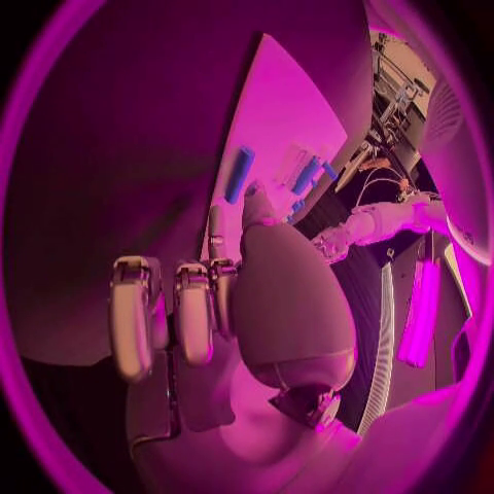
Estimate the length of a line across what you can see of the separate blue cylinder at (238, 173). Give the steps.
True size ≈ 4.9 cm
Edge pixels: (229, 201), (248, 148)
Size in the image = √((248 − 229)² + (201 − 148)²) = 56 px
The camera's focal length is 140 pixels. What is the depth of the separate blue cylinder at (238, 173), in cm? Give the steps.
Distance = focal length × true size / size in the image = 140 × 4.9 / 56 = 12.2 cm
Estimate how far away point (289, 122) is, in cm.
12.9
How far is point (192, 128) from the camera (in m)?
0.08
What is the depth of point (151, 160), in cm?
7.6
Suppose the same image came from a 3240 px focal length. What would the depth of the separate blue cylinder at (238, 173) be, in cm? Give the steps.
Distance = focal length × true size / size in the image = 3240 × 4.9 / 56 = 283.5 cm
